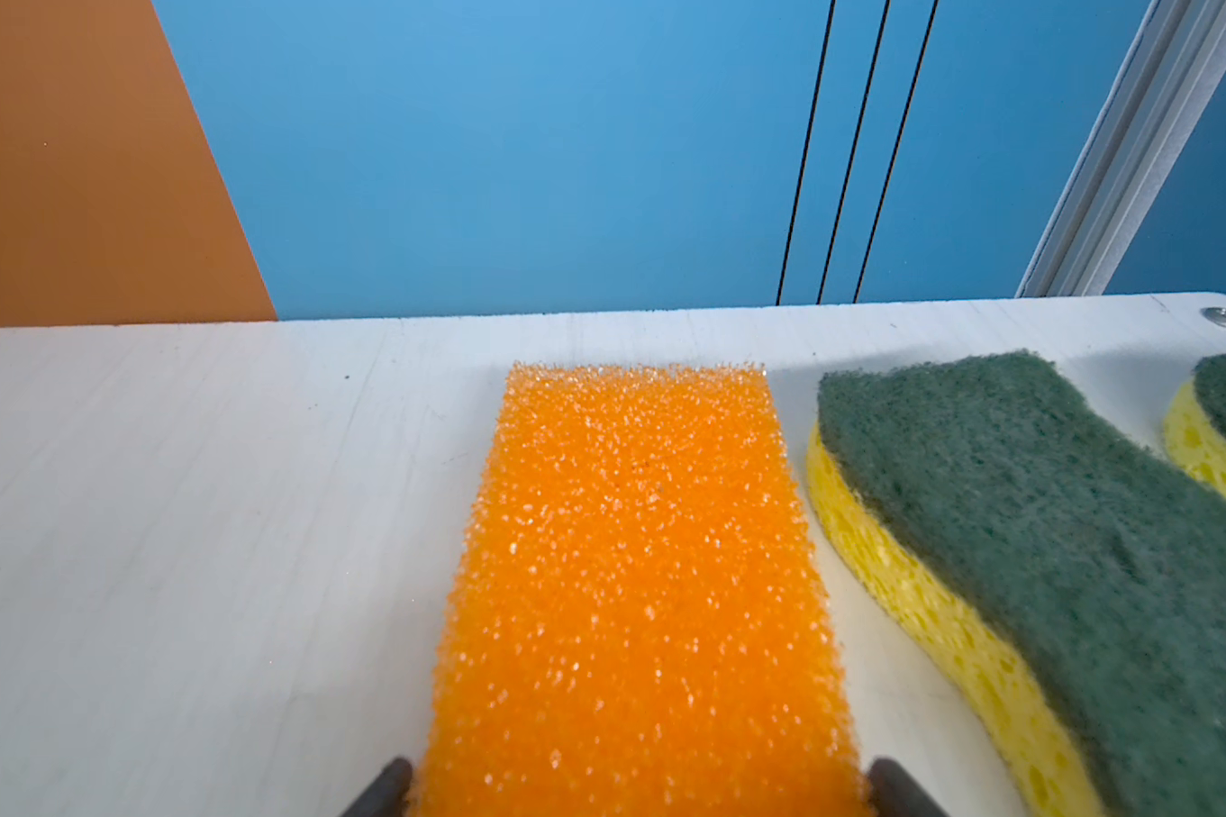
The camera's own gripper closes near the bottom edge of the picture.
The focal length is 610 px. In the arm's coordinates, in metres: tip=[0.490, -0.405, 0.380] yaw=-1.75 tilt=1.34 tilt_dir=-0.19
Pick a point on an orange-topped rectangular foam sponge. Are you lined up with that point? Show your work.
Orange-topped rectangular foam sponge: at (637, 812)
Where the gripper would land if it went straight down: (636, 802)
Error right in the image: about -0.001 m
Error up in the image: about -0.006 m
Image right, in the arm's axes = (cos(yaw), sin(yaw)) = (cos(-1.75), sin(-1.75)) = (-0.178, -0.984)
Image up, in the arm's axes = (-sin(yaw), cos(yaw)) = (0.984, -0.178)
Move = error right * image right + error up * image up = -0.001 * (-0.178, -0.984) + (-0.006) * (0.984, -0.178) = (-0.006, 0.002) m
Goal = tip + move = (0.490, -0.405) + (-0.006, 0.002) = (0.484, -0.403) m
Length of the move = sqrt((-0.006)^2 + 0.002^2) = 0.006 m
Lined up (within 0.02 m)? 0.006 < 0.02, so yes
